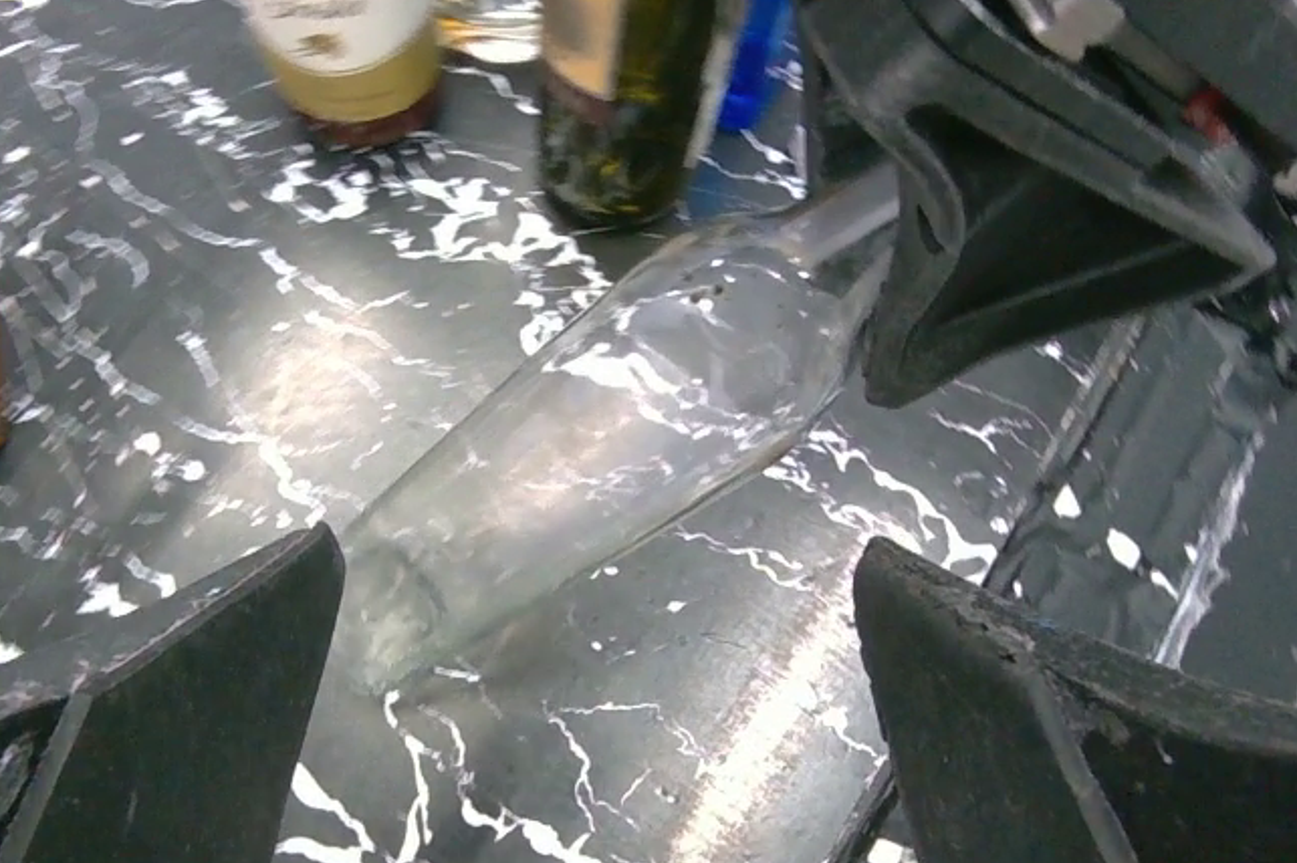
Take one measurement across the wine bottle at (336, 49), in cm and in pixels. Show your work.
True span ≈ 7.1 cm
Edges: (261, 49), (438, 49)
Span in pixels = 438 - 261 = 177 px
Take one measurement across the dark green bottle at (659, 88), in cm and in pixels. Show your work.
True span ≈ 6.7 cm
Edges: (544, 87), (723, 90)
Span in pixels = sqrt((723 - 544)^2 + (90 - 87)^2) = 179 px
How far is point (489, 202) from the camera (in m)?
0.394
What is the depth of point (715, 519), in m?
0.356
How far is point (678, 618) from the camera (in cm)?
34.2
